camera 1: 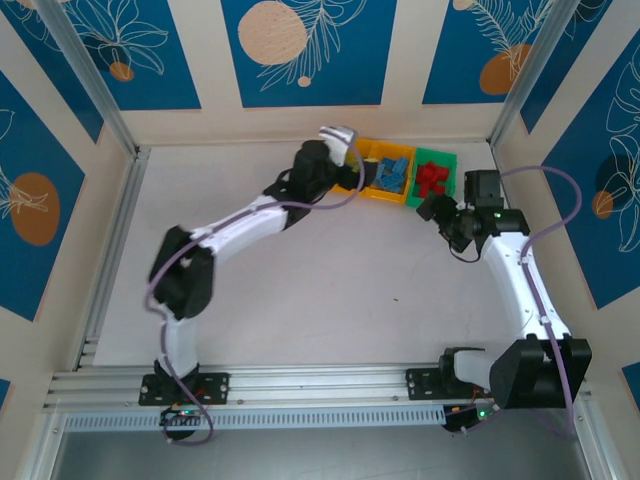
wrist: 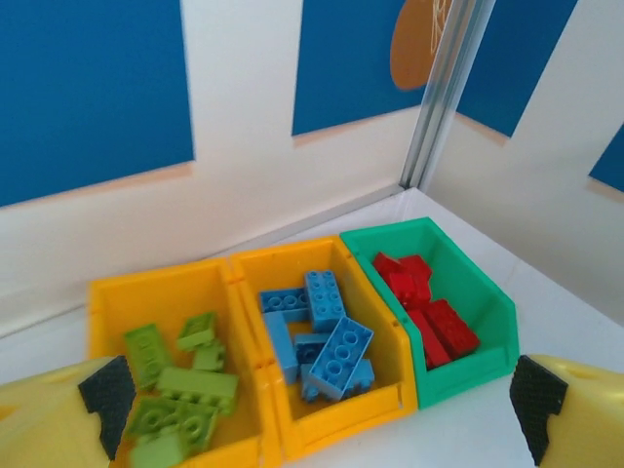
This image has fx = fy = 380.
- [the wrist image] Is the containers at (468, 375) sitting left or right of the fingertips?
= right
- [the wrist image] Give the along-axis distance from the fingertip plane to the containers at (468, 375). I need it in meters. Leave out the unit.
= 0.188
